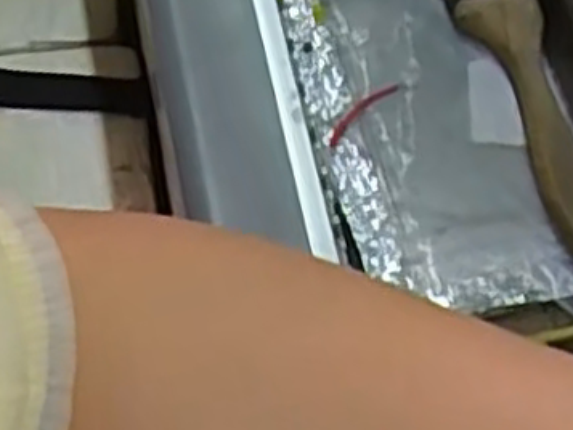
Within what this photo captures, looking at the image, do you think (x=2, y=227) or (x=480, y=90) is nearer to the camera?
(x=2, y=227)

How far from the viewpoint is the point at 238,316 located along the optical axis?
29.3 centimetres

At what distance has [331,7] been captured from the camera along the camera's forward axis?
507 millimetres

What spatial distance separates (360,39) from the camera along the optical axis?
501mm

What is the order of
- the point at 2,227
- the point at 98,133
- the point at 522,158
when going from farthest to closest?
1. the point at 98,133
2. the point at 522,158
3. the point at 2,227

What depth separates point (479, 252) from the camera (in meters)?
0.467

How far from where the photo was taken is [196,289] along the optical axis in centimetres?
29.9

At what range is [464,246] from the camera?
0.468m

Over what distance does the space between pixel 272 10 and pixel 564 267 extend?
0.170m

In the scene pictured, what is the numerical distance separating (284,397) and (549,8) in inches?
11.07

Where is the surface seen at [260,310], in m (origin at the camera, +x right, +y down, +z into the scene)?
(-0.007, 0.026, 0.294)

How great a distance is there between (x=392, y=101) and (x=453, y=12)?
57 mm

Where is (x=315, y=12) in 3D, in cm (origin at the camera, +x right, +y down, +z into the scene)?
(1.4, -9.7, 50.9)

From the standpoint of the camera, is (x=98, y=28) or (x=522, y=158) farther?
(x=98, y=28)

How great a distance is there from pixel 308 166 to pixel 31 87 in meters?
0.307

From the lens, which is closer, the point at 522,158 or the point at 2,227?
the point at 2,227

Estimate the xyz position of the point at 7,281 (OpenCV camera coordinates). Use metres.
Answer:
(-0.077, 0.018, 0.293)

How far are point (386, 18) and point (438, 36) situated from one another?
26mm

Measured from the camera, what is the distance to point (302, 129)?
38.6 centimetres

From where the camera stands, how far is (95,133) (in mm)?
638

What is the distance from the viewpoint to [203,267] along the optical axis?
307 millimetres

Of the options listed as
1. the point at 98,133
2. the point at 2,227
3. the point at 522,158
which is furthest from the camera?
the point at 98,133
